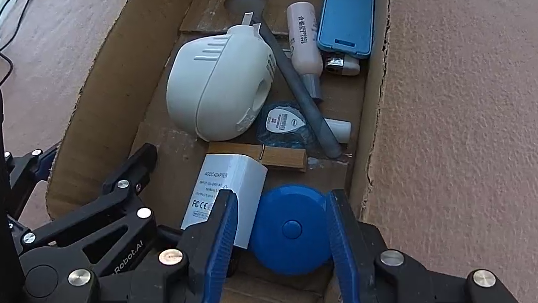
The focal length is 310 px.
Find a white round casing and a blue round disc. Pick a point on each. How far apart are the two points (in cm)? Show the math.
White round casing: at (222, 78), depth: about 16.1 cm
Blue round disc: at (289, 242), depth: about 15.5 cm
Gap across the image: about 9.3 cm
Depth gap = 16.1 - 15.5 = 0.6 cm
Distance = sqrt(gap across the image^2 + depth gap^2) = sqrt(9.3^2 + 0.6^2) = 9.3 cm
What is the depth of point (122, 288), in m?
0.068
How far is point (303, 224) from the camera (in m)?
0.158
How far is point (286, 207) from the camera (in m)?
0.162
